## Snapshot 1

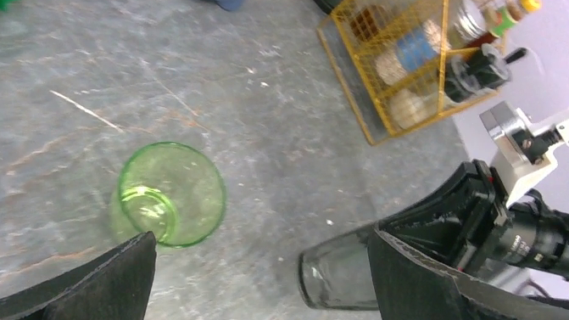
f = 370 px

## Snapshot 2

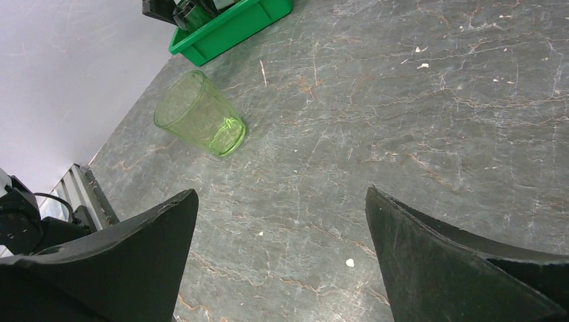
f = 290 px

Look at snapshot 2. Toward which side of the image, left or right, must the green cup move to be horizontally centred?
Right
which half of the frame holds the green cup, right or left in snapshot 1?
Left
